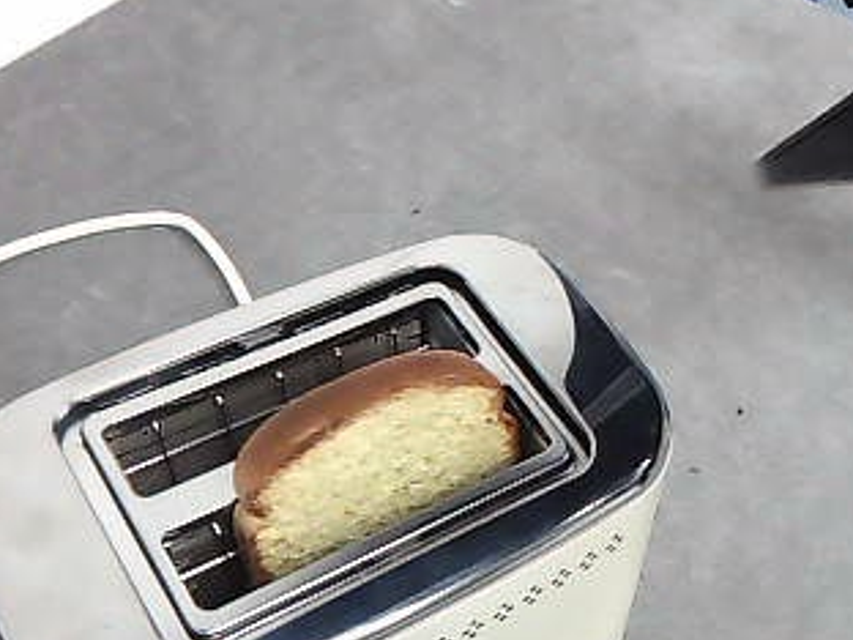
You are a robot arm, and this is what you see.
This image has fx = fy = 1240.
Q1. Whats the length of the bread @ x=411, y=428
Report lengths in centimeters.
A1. about 10.2 centimeters

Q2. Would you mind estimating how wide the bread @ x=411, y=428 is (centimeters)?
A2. about 5.4 centimeters

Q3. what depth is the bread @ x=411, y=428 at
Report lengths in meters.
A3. about 0.426 meters

